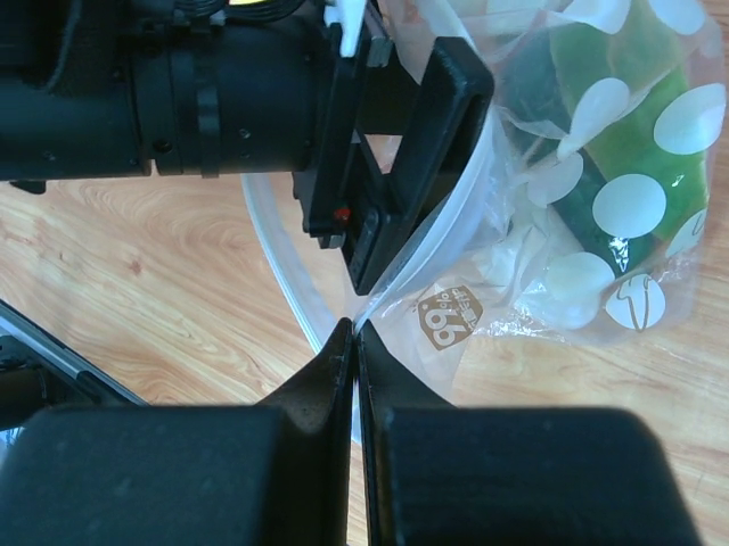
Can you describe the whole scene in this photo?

Two black robot grippers are working on a clear plastic bag with white dots, which lies on a light wood-grain surface. Something green can be seen inside the bag. Part of another dark object shows at the left edge.

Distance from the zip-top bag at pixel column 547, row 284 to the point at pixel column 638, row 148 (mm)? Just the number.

81

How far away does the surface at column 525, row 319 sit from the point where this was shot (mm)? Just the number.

260

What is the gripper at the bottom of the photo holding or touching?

It is pinching the edge of a clear plastic bag.

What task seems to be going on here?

Two robot arms seem to be handling the opening of a plastic bag, perhaps to open or close it.

